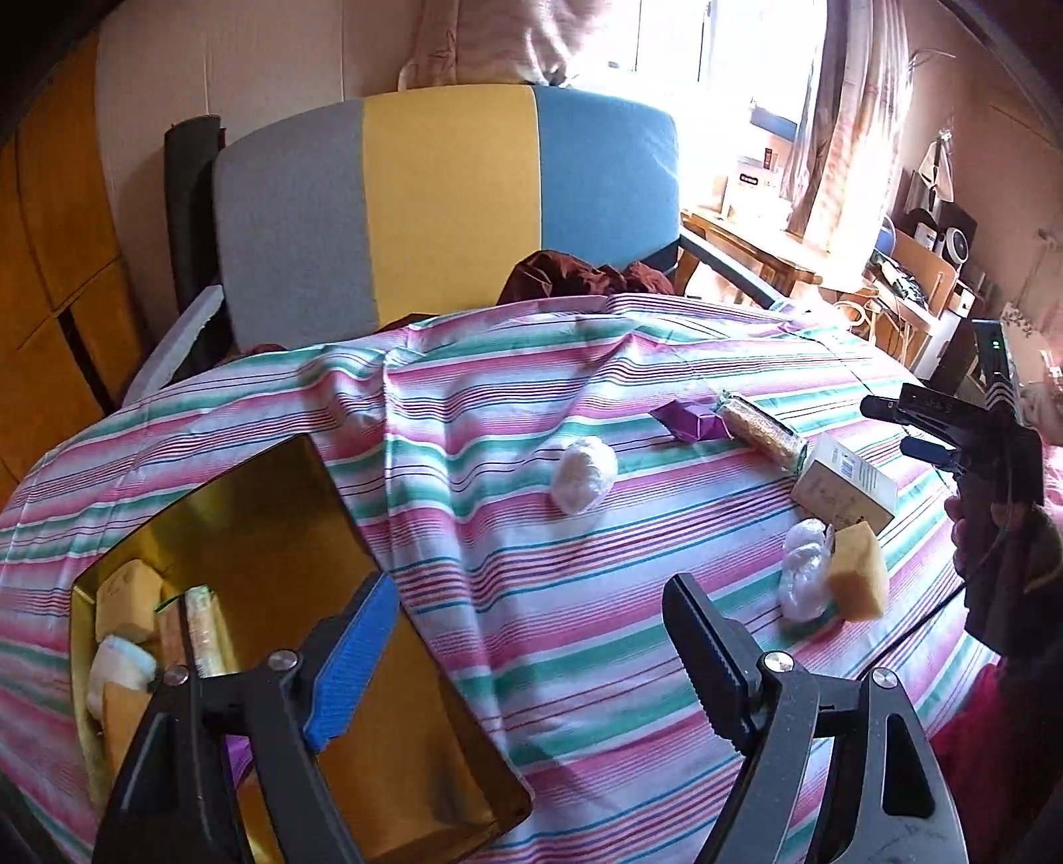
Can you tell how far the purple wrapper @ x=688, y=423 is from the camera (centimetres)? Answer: About 32.5 centimetres.
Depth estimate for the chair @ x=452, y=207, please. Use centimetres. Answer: 73.3 centimetres or so.
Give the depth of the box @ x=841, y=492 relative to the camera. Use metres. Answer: 0.274 metres.
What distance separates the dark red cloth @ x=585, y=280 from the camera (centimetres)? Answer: 60.9 centimetres, roughly.
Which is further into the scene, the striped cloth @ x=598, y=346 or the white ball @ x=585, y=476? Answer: The striped cloth, I'd say.
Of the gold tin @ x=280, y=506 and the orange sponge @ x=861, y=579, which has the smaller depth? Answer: That would be the orange sponge.
